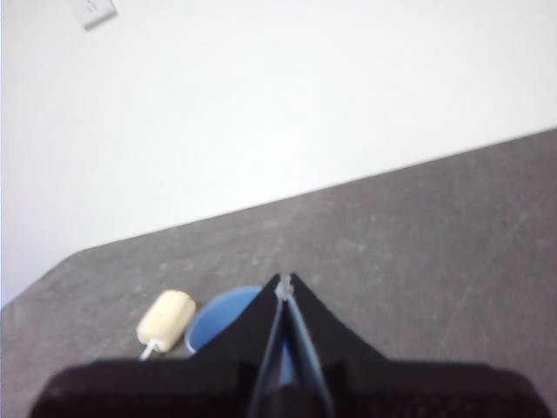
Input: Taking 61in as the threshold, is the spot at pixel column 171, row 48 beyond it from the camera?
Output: No.
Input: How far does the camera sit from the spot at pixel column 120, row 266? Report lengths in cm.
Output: It's 85.0cm away.
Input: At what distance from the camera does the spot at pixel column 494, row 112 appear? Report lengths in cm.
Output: I'd estimate 70.6cm.
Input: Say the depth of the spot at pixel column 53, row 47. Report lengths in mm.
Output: The camera is 811mm from the spot at pixel column 53, row 47.
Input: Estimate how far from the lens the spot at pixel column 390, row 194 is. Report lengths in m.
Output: 0.697m, roughly.
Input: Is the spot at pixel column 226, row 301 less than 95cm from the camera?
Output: Yes.
